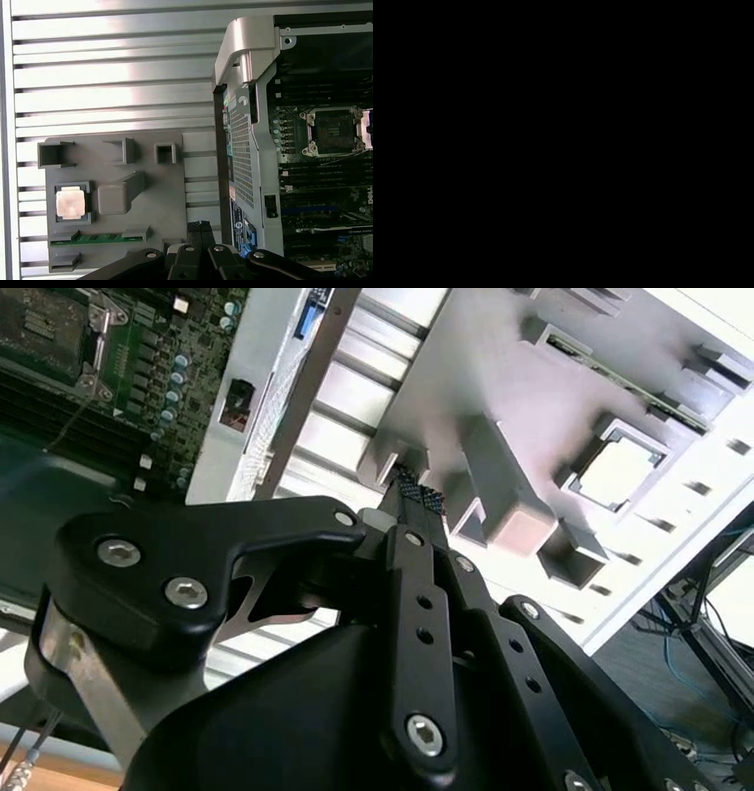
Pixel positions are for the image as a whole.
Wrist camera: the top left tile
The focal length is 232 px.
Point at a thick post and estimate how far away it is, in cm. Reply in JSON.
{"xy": [119, 195], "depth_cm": 22.3}
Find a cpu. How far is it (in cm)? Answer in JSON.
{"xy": [71, 204], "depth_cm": 34.5}
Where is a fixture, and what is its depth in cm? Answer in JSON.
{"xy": [157, 198], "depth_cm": 36.2}
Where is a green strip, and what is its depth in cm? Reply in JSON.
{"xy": [96, 238], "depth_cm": 34.4}
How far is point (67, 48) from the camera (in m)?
0.375
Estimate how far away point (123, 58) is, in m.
0.374
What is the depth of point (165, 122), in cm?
37.1
